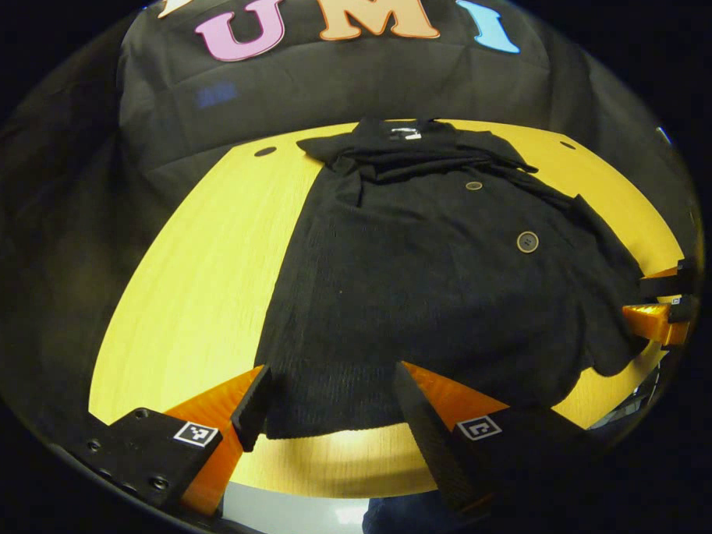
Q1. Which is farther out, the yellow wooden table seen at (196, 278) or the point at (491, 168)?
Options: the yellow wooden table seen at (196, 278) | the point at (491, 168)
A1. the point at (491, 168)

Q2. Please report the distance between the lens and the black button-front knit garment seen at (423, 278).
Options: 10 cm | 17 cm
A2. 17 cm

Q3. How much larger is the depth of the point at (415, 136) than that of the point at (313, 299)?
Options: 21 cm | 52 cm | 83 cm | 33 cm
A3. 21 cm

